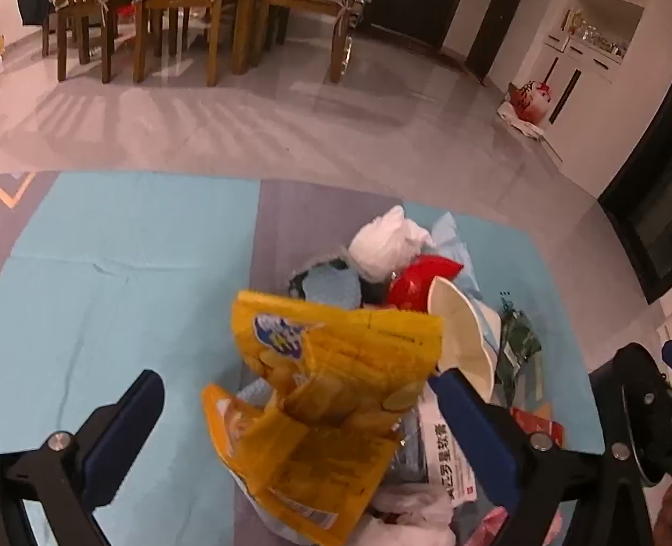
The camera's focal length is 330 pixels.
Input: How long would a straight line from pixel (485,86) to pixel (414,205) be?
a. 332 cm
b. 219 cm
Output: a.
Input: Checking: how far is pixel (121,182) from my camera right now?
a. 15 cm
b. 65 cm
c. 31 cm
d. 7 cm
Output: c.
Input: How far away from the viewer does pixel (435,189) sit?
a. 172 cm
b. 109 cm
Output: b.
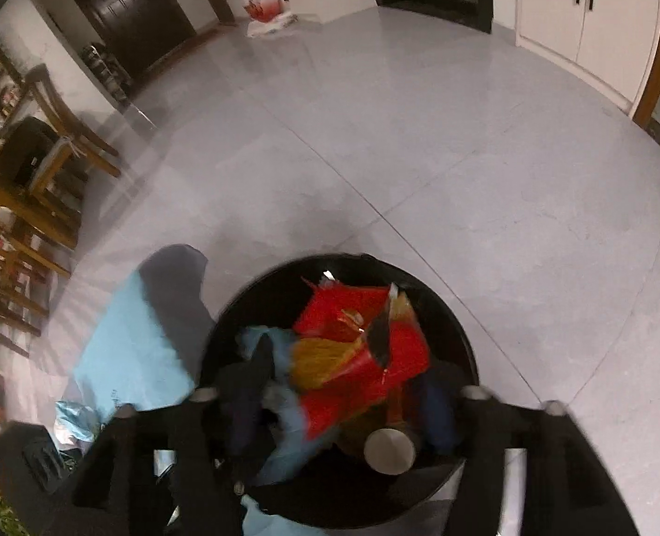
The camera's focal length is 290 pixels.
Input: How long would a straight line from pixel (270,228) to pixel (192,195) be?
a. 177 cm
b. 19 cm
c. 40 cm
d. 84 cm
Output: c.
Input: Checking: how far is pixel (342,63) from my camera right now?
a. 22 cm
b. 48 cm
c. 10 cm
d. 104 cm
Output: d.
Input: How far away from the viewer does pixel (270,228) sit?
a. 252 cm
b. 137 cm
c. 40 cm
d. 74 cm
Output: d.
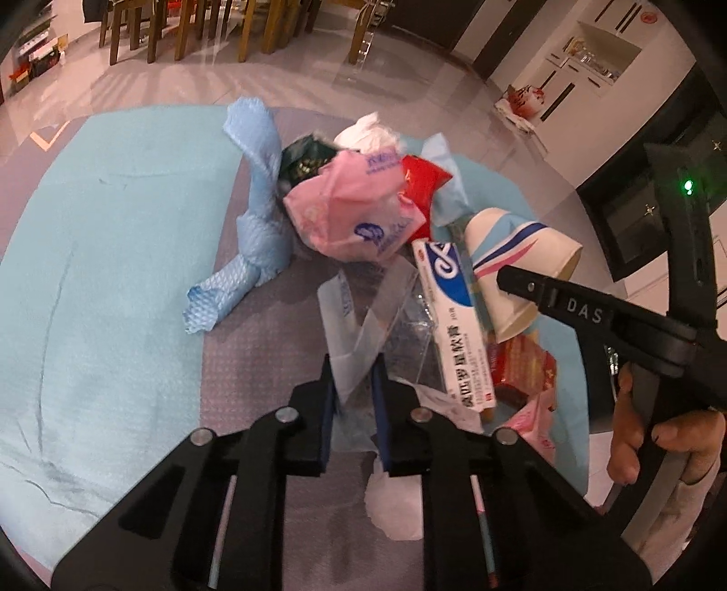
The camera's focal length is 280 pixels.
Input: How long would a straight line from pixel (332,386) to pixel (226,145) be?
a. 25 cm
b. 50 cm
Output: a.
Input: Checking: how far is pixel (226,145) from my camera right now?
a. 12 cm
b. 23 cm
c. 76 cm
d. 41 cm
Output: b.
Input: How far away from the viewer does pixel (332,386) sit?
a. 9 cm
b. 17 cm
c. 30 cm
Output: a.
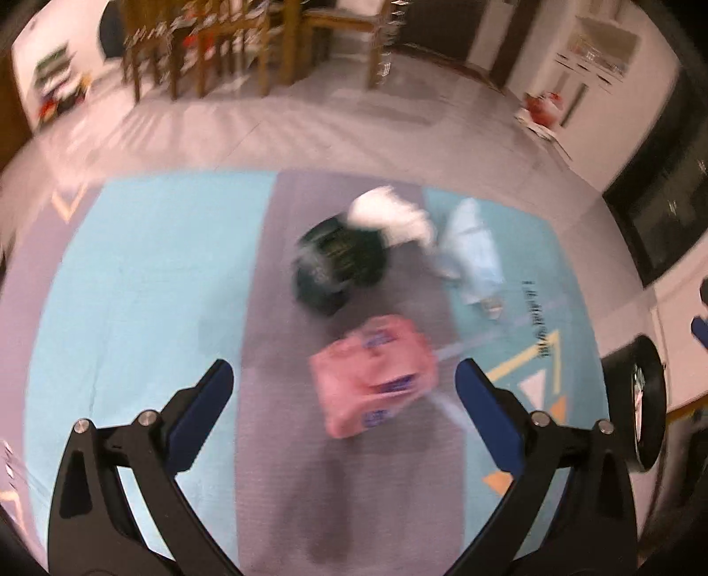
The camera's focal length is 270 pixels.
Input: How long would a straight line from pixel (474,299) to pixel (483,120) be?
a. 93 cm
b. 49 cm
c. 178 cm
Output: c.
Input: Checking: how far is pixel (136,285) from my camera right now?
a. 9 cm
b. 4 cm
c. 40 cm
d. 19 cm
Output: d.
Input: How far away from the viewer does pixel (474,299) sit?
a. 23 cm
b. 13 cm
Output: a.
